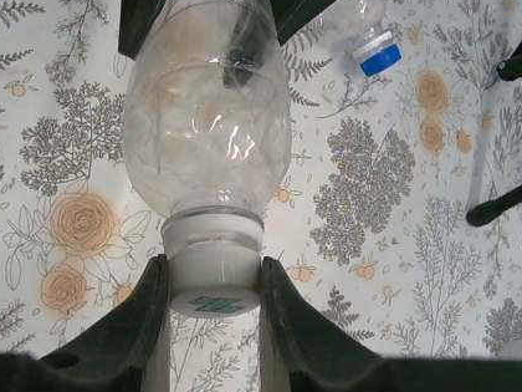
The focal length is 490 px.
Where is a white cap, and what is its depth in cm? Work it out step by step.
Position in the image: (213, 244)
Opposite edges: (213, 208), (213, 316)
Apparent size = 316 - 208 = 108 px
Actual size ≈ 3.4 cm
Distance = focal length * actual size / apparent size = 490 * 3.4 / 108 = 15.4 cm
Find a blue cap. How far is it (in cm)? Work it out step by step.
Position in the image: (389, 55)
Opposite edges: (364, 71), (399, 49)
Apparent size = sqrt((399 - 364)^2 + (71 - 49)^2) = 41 px
Actual size ≈ 2.9 cm
Distance = focal length * actual size / apparent size = 490 * 2.9 / 41 = 34.7 cm
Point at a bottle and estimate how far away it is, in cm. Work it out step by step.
Position in the image: (206, 113)
Opposite edges: (124, 110), (288, 110)
Apparent size = 288 - 124 = 164 px
Actual size ≈ 5.5 cm
Distance = focal length * actual size / apparent size = 490 * 5.5 / 164 = 16.4 cm
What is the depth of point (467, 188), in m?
0.444
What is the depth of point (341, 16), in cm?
40.0
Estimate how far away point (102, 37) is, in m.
0.324
